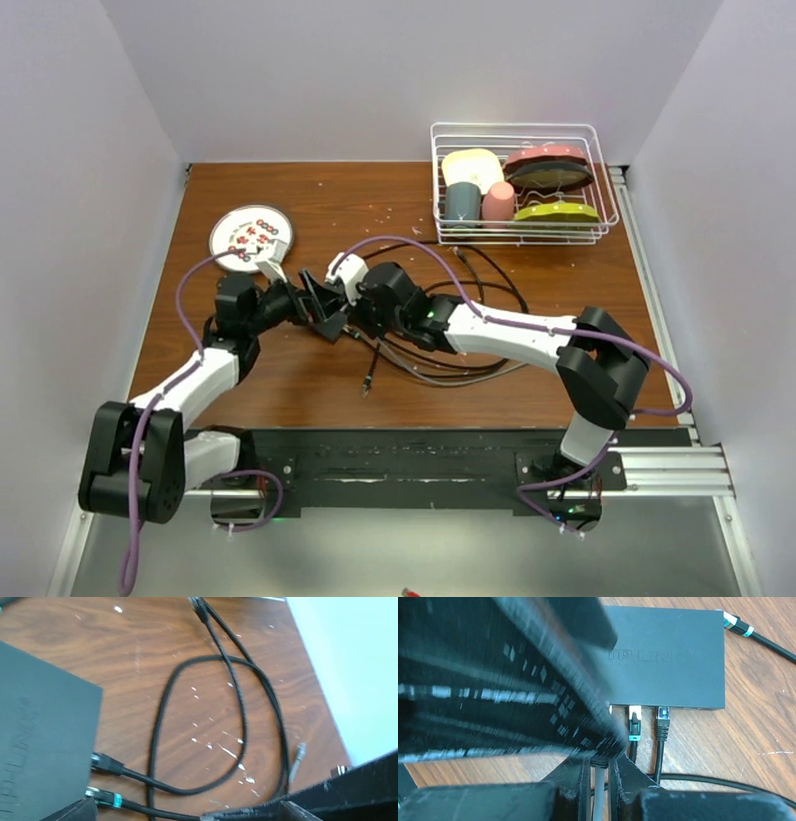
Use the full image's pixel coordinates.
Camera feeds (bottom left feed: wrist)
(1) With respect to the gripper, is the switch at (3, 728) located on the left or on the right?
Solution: Left.
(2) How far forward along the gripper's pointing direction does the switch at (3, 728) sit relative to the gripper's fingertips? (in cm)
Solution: Approx. 6.4 cm.
